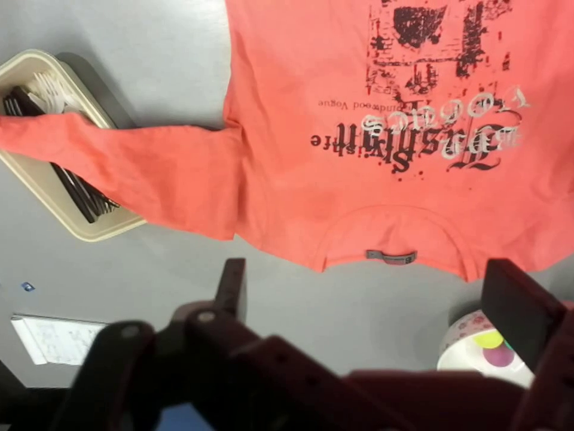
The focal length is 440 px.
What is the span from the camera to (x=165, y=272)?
68.0 centimetres

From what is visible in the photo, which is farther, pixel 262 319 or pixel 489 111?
pixel 262 319

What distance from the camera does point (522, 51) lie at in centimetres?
41.4

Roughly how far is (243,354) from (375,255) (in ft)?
1.660

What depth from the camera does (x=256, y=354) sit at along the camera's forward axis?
0.305 ft

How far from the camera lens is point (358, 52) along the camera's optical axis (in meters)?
0.428

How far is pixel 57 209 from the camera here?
565 millimetres

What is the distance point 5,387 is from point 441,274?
1141 mm

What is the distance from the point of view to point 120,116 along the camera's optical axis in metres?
0.516

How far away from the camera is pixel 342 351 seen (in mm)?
742

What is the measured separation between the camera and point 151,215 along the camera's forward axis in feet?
1.794

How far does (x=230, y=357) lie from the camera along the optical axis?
94 mm

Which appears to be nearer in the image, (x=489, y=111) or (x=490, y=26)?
(x=490, y=26)

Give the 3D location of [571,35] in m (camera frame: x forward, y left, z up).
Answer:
(0.400, -0.255, 0.162)

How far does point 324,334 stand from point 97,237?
0.383 m

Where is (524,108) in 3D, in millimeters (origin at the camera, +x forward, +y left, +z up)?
(445, -237, 107)

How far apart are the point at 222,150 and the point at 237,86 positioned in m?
0.081

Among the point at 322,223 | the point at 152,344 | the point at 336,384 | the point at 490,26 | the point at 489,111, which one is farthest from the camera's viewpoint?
the point at 322,223

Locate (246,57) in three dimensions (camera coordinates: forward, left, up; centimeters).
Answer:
(44.2, 4.2, 16.0)

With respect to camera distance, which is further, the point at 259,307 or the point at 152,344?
the point at 259,307

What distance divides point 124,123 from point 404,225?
0.363 meters

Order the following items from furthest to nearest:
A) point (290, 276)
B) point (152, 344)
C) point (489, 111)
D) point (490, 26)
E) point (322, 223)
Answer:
point (290, 276), point (322, 223), point (489, 111), point (490, 26), point (152, 344)

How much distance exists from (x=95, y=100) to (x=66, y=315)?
460 mm
